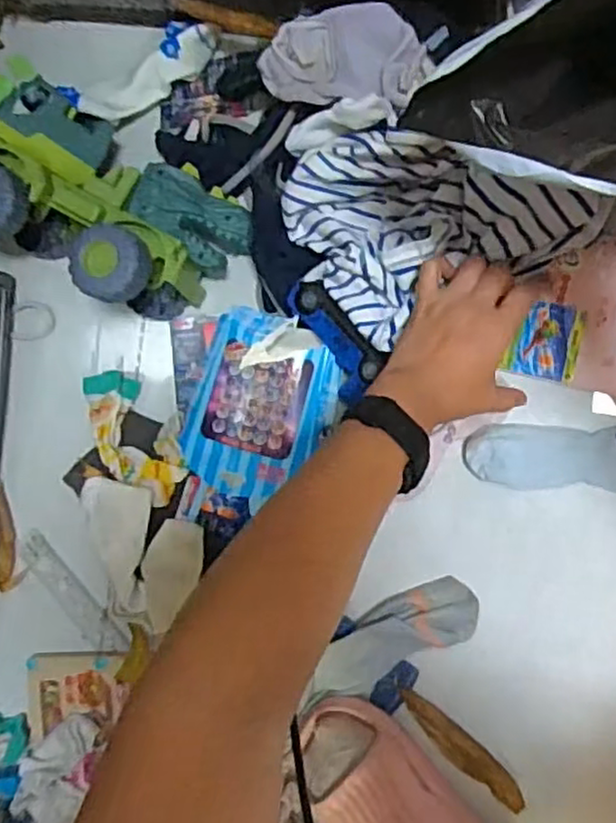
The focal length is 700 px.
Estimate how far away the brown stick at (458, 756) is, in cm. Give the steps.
Opposite edges: (400, 695), (525, 806)
Real size ≈ 14.3 cm
Apparent size = sqrt((525 - 400)^2 + (806 - 695)^2) = 167 px
Depth = focal length * real size / apparent size = 700 * 14.3 / 167 = 59.9 cm
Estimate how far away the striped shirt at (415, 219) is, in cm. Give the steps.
Opposite edges: (280, 205), (613, 205)
Real size ≈ 27.1 cm
Apparent size = 613 - 280 = 333 px
Depth = focal length * real size / apparent size = 700 * 27.1 / 333 = 57.0 cm
